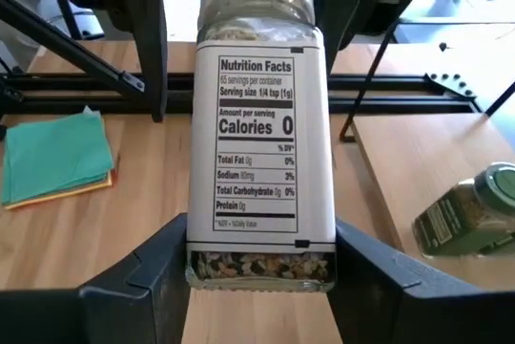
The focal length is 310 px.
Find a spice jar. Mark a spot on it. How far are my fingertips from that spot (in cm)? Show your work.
Where the fingertips would meet: at (255, 225), depth ≈ 10.9 cm
Spice jar: at (478, 214), depth ≈ 24.7 cm
Forward = object depth − fingertip depth = 24.7 − 10.9 = 13.8 cm
Right of the fingertips ≈ 19.3 cm
Down from the fingertips ≈ 1.5 cm
Distance = √(forward² + right² + down²) = √(13.8² + 19.3² + 1.5²) = 23.8 cm
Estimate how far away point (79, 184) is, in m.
0.39
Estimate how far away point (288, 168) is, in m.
0.09
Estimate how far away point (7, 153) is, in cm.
40.6
